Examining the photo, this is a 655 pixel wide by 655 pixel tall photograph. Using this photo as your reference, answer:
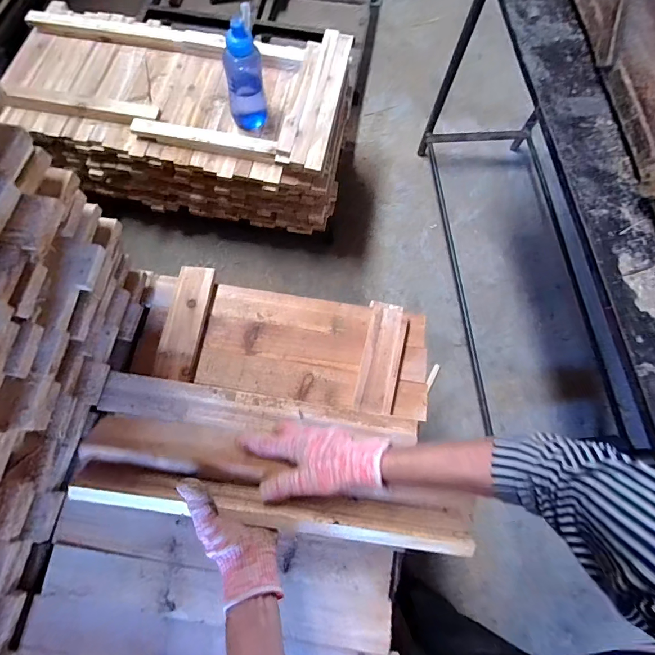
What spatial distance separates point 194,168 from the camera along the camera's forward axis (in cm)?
105.7

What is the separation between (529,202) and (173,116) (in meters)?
1.354

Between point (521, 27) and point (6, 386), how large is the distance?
3.708 ft

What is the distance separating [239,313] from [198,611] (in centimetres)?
44.3

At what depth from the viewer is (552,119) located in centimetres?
76.2

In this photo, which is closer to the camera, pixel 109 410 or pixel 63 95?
pixel 109 410

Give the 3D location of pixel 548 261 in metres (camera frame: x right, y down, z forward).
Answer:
(0.792, -0.241, 1.436)

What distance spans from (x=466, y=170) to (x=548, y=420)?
1.008 m

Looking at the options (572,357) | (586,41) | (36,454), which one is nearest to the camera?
(36,454)

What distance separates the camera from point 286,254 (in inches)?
60.56

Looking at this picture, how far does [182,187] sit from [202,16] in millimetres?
1417

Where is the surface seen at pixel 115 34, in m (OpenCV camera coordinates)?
(-0.661, -0.912, 1.164)

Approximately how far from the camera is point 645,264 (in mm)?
680

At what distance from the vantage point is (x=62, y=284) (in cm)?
49.5

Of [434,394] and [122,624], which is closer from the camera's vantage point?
[122,624]

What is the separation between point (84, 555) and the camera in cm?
53.7

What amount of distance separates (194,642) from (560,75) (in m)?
1.171

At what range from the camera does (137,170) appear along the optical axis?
113.2 centimetres

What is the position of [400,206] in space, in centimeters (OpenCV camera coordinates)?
(28.5, -47.9, 153.4)

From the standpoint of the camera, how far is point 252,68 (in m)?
0.958

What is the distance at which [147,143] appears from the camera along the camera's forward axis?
1053 mm

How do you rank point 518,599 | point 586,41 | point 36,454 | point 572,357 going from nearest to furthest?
point 36,454, point 586,41, point 518,599, point 572,357
